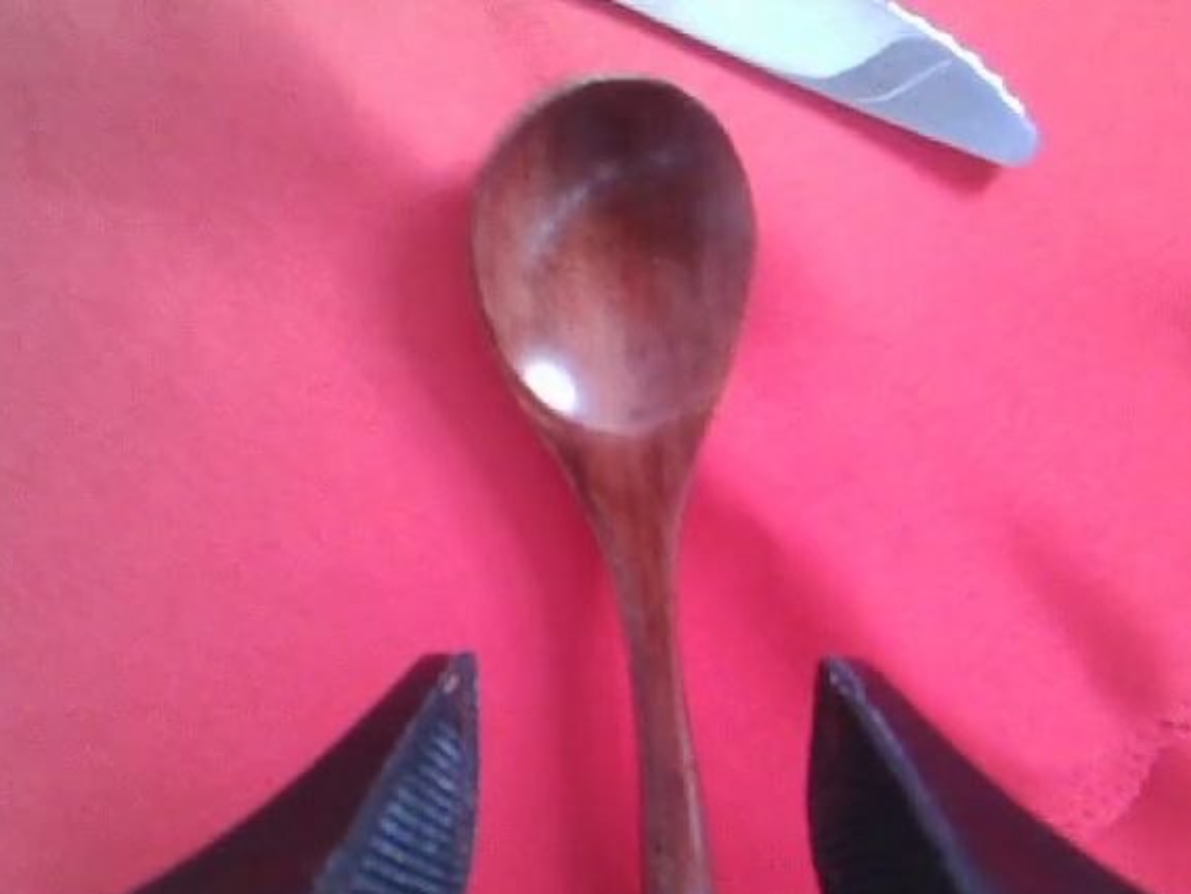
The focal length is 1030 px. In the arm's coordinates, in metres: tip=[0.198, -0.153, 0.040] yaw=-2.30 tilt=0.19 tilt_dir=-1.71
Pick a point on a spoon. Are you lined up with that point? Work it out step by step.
Spoon: at (621, 273)
Where the gripper would land: (613, 598)
Gap right in the image ≈ 0.001 m
Gap up in the image ≈ 0.049 m
Image right, in the arm's axes = (cos(yaw), sin(yaw)) = (cos(-2.30), sin(-2.30)) = (-0.666, -0.746)
Image up, in the arm's axes = (-sin(yaw), cos(yaw)) = (0.746, -0.666)
Move = gap right × image right + gap up × image up = 0.001 × (-0.666, -0.746) + 0.049 × (0.746, -0.666) = (0.036, -0.033) m
New position = tip + move = (0.198, -0.153) + (0.036, -0.033) = (0.234, -0.186) m
Length of the move = √(0.036² + (-0.033)²) = 0.049 m
Lined up (within 0.02 m)? 0.049 ≥ 0.02, so no
